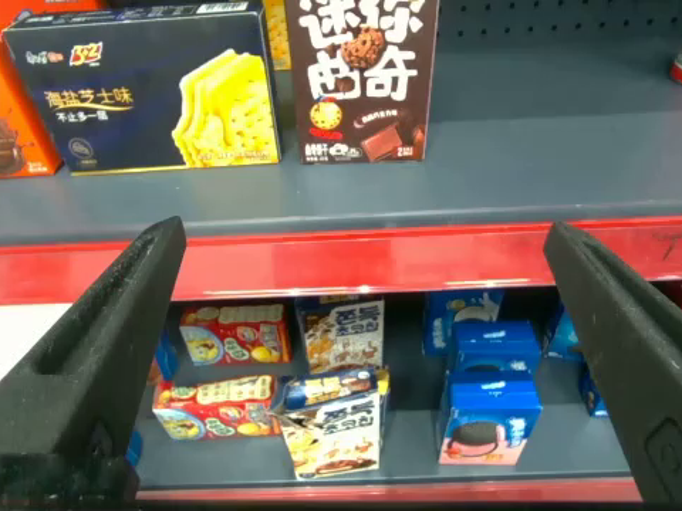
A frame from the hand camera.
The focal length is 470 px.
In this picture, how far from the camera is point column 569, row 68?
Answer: Approximately 45.6 centimetres.
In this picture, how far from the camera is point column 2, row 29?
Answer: Approximately 29.6 centimetres.
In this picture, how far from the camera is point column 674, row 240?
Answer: Approximately 29.2 centimetres.
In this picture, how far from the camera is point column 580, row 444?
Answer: Approximately 60.9 centimetres.
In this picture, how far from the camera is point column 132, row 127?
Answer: Approximately 31.5 centimetres.
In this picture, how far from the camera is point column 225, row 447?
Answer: Approximately 58.7 centimetres.
